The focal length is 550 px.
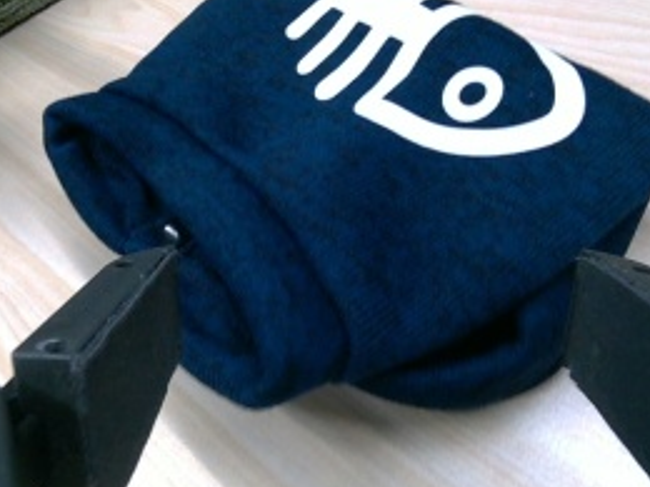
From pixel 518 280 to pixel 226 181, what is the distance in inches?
3.92

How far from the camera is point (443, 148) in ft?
0.59

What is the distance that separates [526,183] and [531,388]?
0.208 ft

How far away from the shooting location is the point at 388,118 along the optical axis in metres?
0.19

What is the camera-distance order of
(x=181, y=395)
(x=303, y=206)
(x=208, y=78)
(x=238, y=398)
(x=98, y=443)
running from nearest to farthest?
(x=98, y=443) < (x=238, y=398) < (x=303, y=206) < (x=181, y=395) < (x=208, y=78)

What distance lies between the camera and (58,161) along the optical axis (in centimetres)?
20.6

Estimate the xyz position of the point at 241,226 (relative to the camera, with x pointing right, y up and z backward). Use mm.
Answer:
(-26, 5, -166)

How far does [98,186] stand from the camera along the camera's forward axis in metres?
0.20

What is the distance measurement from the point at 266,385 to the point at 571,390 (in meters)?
0.10

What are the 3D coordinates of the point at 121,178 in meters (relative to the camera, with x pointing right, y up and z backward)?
(-0.078, 0.025, -0.208)

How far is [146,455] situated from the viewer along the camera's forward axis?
0.581 feet

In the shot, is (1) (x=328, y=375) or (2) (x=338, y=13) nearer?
(1) (x=328, y=375)

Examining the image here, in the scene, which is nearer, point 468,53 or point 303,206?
point 303,206

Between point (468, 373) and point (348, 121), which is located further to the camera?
point (348, 121)

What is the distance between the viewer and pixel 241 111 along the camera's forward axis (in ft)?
0.71

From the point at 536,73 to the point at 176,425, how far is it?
168 millimetres

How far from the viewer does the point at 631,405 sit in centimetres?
7.7

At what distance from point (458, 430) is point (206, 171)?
0.395 feet

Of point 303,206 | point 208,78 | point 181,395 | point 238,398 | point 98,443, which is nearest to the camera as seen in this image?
point 98,443

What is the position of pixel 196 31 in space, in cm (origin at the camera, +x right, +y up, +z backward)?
(-5.6, 9.3, -23.6)

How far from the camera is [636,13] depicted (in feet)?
0.89

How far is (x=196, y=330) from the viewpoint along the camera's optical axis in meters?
0.16

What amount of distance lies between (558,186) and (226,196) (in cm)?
10.3
